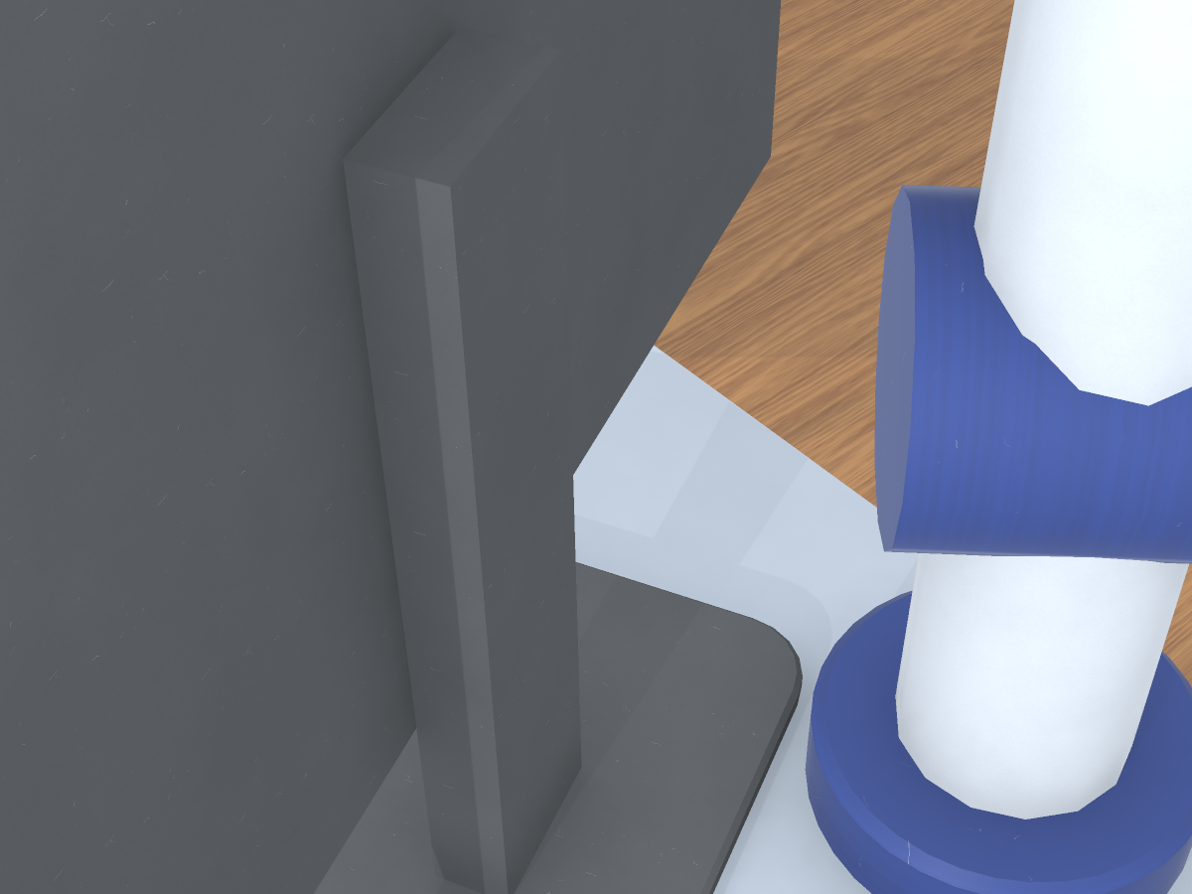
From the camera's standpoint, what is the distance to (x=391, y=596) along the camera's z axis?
48.6 cm

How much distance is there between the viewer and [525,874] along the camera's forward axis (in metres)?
0.579

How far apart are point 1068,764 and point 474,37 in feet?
0.906

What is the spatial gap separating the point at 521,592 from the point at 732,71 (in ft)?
0.756

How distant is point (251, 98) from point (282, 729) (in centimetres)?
16.2

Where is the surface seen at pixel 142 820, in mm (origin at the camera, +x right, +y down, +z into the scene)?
(-95, 78, 392)

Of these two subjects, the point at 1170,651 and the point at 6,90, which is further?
the point at 1170,651

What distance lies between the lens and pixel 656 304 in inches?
25.02

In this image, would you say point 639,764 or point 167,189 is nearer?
point 167,189

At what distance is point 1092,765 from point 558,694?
158 millimetres

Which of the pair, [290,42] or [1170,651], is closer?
[290,42]

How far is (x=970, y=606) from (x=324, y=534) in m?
0.184

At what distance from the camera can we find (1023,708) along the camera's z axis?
528 millimetres

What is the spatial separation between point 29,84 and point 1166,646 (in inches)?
65.51

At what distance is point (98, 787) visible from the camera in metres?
0.371

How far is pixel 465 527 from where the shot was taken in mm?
456

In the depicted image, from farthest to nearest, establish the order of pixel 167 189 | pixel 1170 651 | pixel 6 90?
pixel 1170 651 > pixel 167 189 > pixel 6 90

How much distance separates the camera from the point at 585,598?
0.659 meters

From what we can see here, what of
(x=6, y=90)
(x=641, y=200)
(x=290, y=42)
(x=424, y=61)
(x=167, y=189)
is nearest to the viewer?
(x=6, y=90)

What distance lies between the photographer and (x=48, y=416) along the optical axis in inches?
12.56

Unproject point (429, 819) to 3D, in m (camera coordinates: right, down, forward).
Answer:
(-0.049, 0.111, 0.558)

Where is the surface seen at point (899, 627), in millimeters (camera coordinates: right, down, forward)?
(100, 59, 616)

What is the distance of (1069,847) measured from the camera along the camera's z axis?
55.5cm
